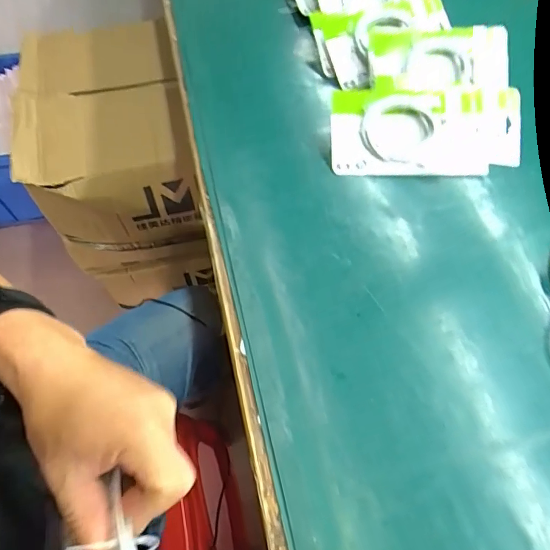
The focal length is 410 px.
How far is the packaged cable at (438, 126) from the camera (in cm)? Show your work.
Edge pixels: (330, 131), (521, 131)
Physical size ≈ 22.6 cm
Size in pixels = 521 − 330 = 191 px
Depth = focal length × physical size / size in pixels = 410 × 22.6 / 191 = 48.5 cm
